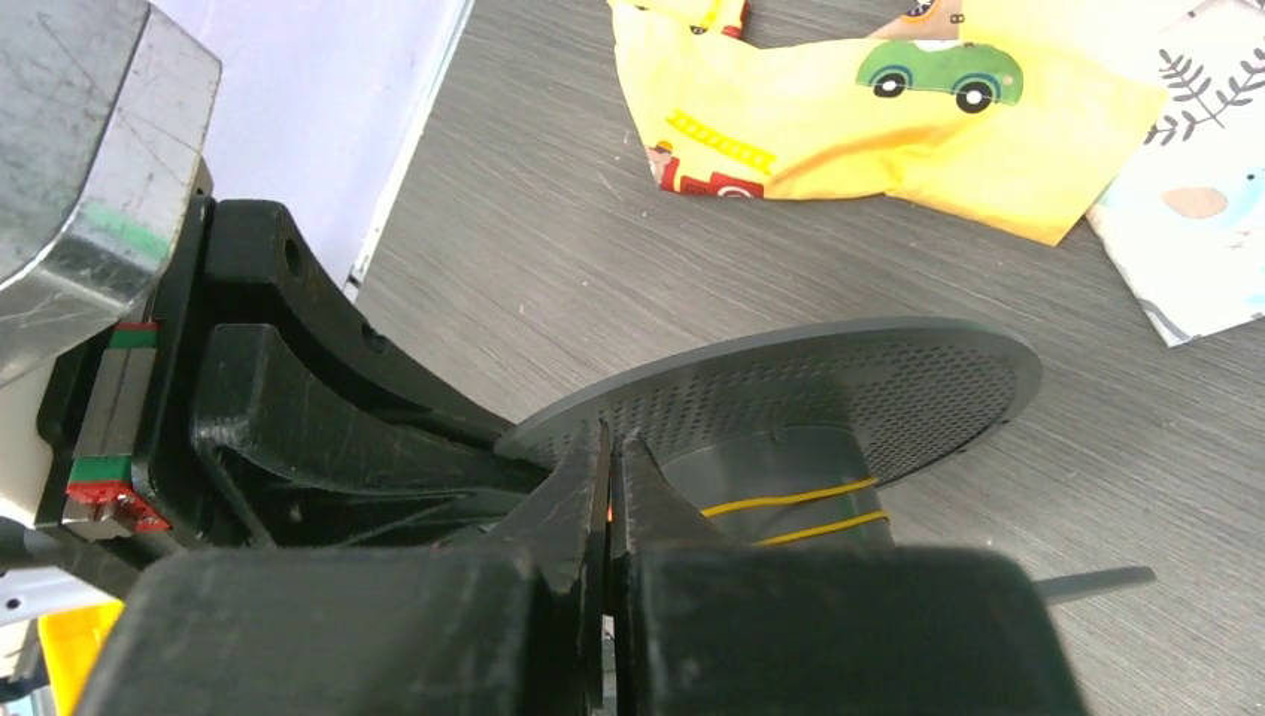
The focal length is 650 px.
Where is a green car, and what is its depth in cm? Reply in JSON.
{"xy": [968, 70], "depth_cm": 34.9}
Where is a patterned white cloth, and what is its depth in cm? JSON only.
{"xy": [1179, 209], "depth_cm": 31.4}
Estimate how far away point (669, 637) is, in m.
0.033
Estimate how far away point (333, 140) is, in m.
0.675
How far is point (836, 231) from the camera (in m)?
0.414
